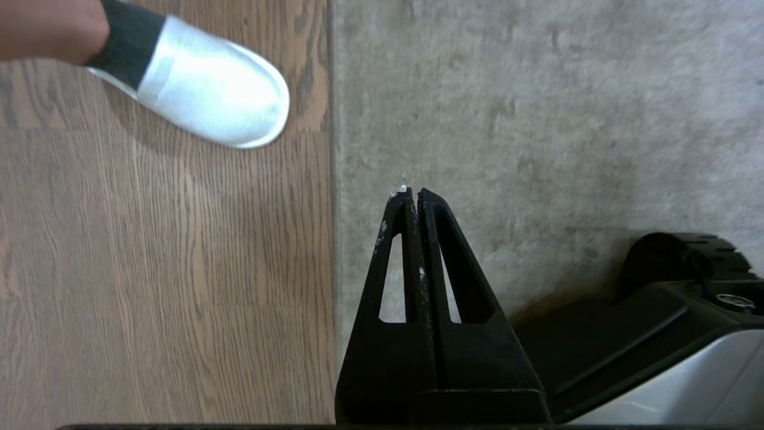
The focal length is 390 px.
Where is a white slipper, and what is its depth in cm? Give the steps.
Location: (210, 87)
Edges: (174, 124), (215, 36)
Apparent span = sqrt((215 - 174)**2 + (124 - 36)**2) = 97 px
Physical span ~ 10.5 cm
Distance from the camera = focal length * physical span / apparent span = 390 * 10.5 / 97 = 42.2 cm
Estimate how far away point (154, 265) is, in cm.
51.6
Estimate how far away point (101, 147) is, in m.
0.47
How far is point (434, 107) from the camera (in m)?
0.45
